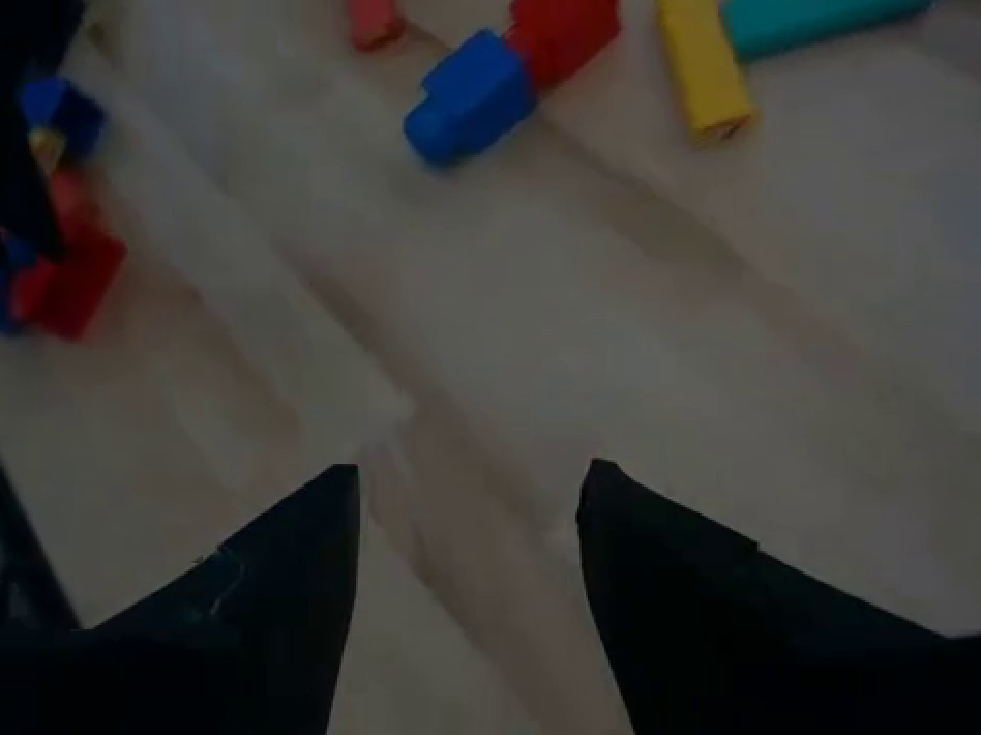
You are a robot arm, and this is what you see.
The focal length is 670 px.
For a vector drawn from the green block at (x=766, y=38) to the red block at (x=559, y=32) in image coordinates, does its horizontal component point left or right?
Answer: Left
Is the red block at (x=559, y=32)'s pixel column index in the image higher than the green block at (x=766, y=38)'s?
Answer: No
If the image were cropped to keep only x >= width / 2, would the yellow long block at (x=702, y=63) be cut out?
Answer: No
